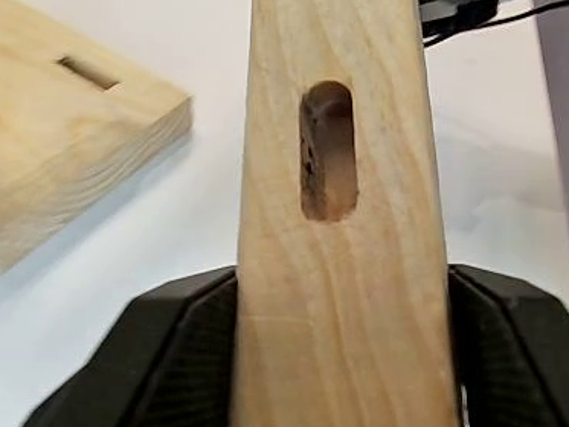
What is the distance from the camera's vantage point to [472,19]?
23.5cm

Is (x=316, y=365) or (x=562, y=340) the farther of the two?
(x=316, y=365)

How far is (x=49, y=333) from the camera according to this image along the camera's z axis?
20.0 cm

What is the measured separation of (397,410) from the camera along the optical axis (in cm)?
7.3

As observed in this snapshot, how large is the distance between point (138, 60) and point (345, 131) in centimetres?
27.3

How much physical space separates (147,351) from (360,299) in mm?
37

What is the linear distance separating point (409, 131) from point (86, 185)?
0.605 ft

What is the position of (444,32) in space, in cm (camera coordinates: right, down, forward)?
(8.5, -9.5, 24.4)

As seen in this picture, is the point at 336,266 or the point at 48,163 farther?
the point at 48,163

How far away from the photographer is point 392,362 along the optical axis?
7.7 centimetres

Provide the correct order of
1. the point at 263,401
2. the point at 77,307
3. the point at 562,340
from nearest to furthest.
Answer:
the point at 562,340
the point at 263,401
the point at 77,307

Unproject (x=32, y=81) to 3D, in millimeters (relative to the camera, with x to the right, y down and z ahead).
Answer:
(-128, -67, 263)

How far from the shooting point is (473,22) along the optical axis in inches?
9.30

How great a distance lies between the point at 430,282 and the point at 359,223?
1.7cm

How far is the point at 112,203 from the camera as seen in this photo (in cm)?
25.1

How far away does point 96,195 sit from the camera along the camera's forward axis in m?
0.246

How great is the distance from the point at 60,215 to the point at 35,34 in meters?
0.127

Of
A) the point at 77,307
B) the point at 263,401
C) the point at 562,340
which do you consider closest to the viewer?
the point at 562,340

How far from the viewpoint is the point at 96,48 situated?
11.70 inches

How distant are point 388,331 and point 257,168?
42mm

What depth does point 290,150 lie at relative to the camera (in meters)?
0.096

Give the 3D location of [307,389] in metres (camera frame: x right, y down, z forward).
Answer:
(0.004, 0.031, 0.078)
